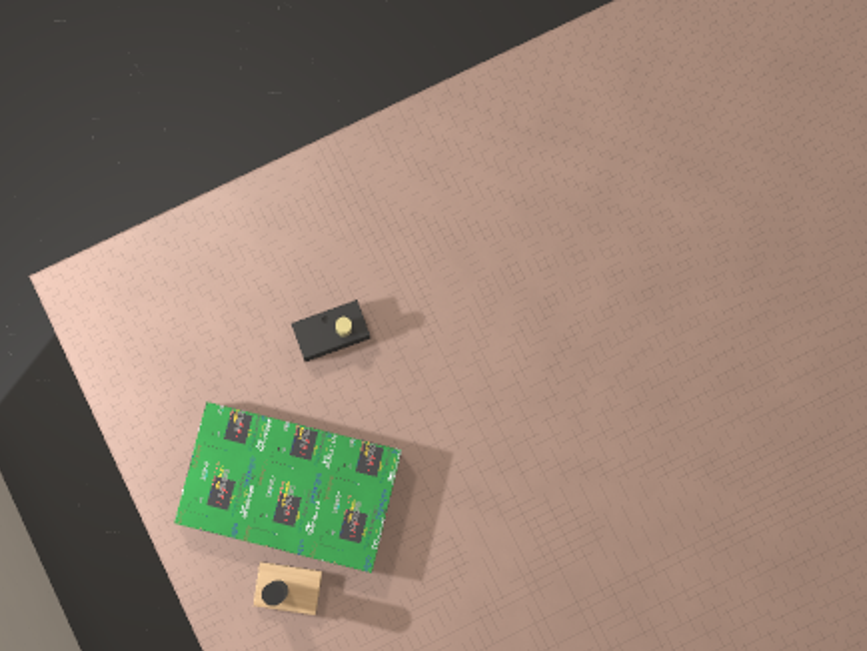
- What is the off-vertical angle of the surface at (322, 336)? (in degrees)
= 89
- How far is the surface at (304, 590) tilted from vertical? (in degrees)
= 90
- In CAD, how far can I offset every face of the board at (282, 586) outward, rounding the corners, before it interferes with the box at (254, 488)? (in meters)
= 0.01
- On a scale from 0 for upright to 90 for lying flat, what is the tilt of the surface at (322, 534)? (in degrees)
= 90
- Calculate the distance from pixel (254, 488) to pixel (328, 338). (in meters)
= 0.16
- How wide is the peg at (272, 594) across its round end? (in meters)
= 0.02
